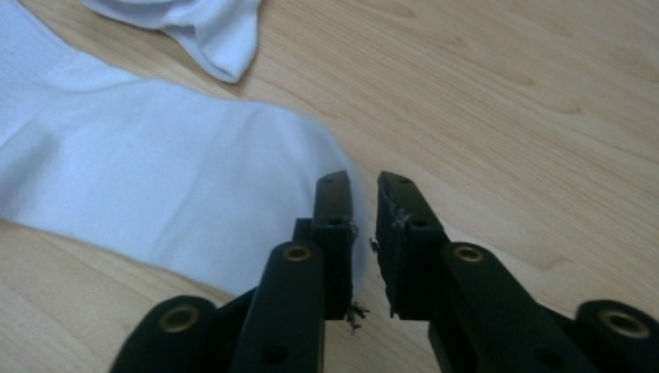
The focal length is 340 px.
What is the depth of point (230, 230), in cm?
13.8
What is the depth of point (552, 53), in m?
0.220
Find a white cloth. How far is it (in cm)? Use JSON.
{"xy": [165, 173], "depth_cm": 15.0}
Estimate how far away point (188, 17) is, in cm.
16.1
